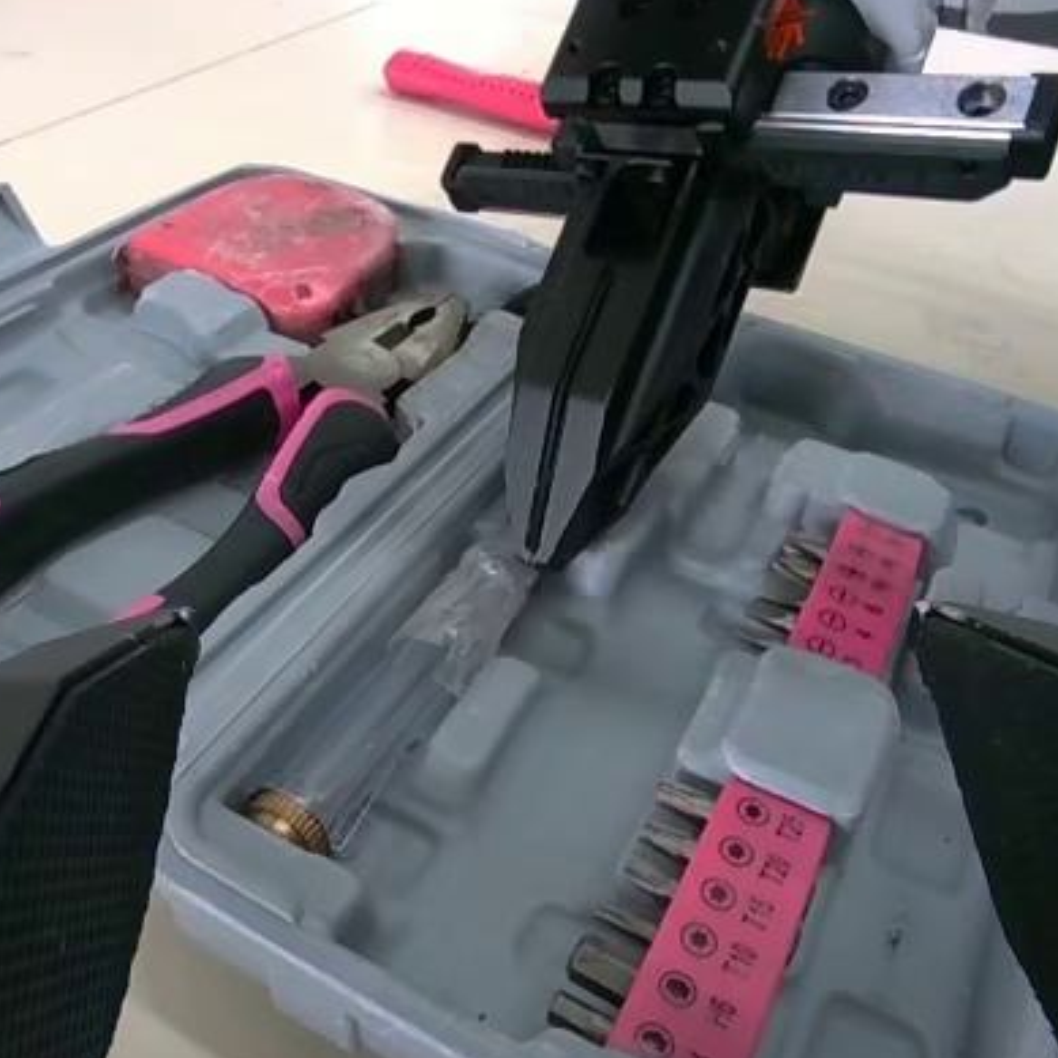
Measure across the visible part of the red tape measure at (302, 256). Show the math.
Actual span ≈ 6.5 cm
Endpoints: (160, 217), (393, 281)
Apparent span = √((393 − 160)² + (281 − 217)²) = 242 px
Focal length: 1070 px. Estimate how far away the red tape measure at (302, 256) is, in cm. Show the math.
Depth = focal length × actual span ÷ apparent span = 1070 × 6.5 ÷ 242 = 28.7 cm
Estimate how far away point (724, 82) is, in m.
0.164
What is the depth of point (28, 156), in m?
0.369
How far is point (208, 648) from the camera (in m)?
0.169
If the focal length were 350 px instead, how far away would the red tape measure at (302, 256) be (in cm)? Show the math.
Depth = focal length × actual span ÷ apparent span = 350 × 6.5 ÷ 242 = 9.4 cm
